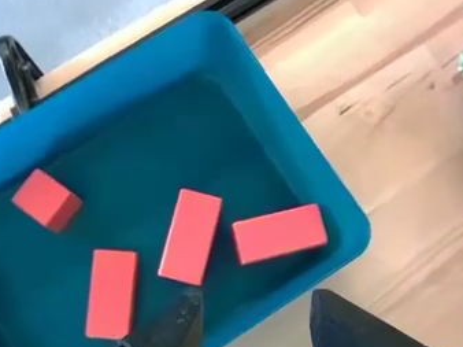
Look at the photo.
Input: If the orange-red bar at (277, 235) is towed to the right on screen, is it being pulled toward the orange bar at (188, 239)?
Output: no
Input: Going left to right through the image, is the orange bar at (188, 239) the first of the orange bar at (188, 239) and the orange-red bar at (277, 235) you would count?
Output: yes
